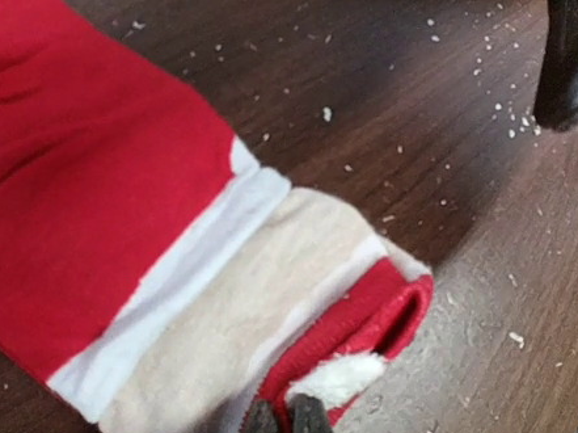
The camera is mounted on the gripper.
**Judging from the image, how far is the point seen at <230, 303> from the spot at <399, 164> (cm)? Return JSON.**
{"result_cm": 7.7}

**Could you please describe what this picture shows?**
A red, white and beige piece of fabric lies on a dark brown wood-look surface scattered with small white bits, with dark gripper tips at the bottom edge and a dark object in the top right corner.

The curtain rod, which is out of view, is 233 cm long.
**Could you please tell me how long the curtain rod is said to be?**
The curtain rod is said to be 233 cm long.

**distance camera the point seen at <230, 303>
Use cm. Return JSON.**
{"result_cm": 9.8}

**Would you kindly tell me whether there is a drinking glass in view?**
No, there is no drinking glass in view.

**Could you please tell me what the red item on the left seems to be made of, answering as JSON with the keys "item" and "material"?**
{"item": "red item on the left", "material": "fabric"}

